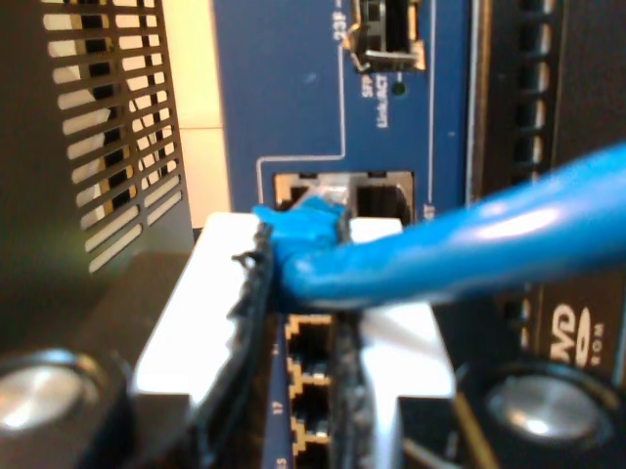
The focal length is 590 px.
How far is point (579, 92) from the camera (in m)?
0.09
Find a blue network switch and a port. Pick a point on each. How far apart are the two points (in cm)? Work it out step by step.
Blue network switch: pixel (303, 112), depth: about 11.1 cm
Port: pixel (383, 43), depth: about 10.5 cm
Offset across the image: about 1.8 cm
Depth offset = 11.1 - 10.5 = 0.6 cm
Distance = sqrt(offset across the image^2 + depth offset^2) = sqrt(1.8^2 + 0.6^2) = 1.9 cm
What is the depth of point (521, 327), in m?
0.11
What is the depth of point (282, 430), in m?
0.14
